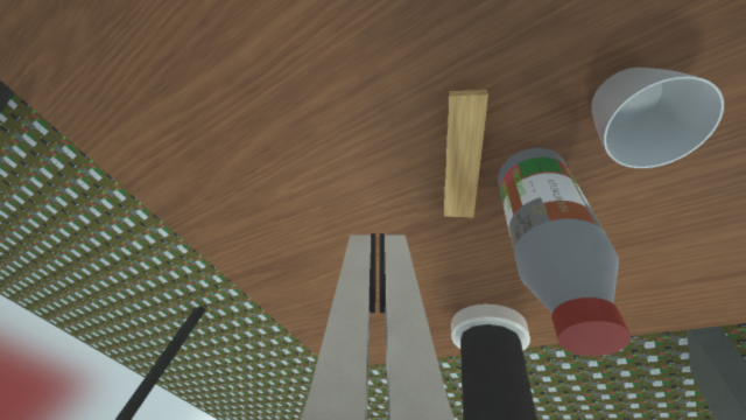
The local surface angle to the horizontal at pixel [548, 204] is 90°.
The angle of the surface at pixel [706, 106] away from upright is 6°.
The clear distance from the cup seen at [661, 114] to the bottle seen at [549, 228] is 2.6cm.
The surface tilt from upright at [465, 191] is 90°.
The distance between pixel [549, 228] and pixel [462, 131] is 9.7cm.
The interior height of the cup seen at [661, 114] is 4.4cm.
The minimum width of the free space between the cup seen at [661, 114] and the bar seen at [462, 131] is 6.7cm.
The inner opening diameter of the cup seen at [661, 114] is 5.2cm.
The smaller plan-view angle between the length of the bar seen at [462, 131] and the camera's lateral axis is 84°.
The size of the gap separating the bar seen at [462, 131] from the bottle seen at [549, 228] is 1.7cm.
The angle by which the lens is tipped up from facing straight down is 40°.
